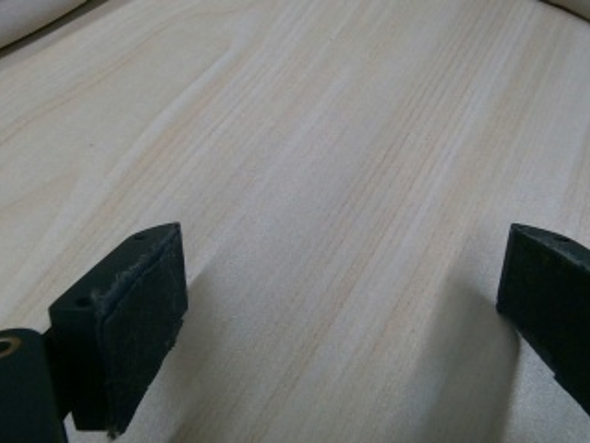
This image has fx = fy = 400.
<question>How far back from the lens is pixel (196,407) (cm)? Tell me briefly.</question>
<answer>The range from the camera to pixel (196,407) is 9.2 centimetres.</answer>
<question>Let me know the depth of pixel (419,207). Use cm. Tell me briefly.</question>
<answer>Pixel (419,207) has a depth from the camera of 11.6 centimetres.</answer>
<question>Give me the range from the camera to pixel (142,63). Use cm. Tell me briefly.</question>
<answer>From the viewpoint of this photo, pixel (142,63) is 14.7 centimetres away.</answer>
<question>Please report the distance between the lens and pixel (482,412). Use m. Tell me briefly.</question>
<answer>Seen from the camera, pixel (482,412) lies at a depth of 0.091 metres.</answer>
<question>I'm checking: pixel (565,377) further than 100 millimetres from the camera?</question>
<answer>No</answer>
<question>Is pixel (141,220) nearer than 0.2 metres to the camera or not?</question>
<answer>Yes</answer>
